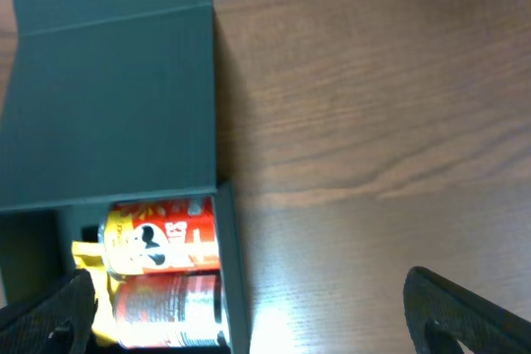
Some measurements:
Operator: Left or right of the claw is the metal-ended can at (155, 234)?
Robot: left
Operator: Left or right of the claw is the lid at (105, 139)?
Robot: left
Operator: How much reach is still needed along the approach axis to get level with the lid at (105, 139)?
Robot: 7.1 inches
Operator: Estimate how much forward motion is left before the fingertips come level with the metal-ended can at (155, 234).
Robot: 5.7 inches
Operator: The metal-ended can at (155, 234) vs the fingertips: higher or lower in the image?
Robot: higher
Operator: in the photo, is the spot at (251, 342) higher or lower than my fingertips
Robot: lower
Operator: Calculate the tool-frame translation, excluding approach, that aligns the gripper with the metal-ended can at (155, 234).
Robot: 2.9 inches left, 3.2 inches down
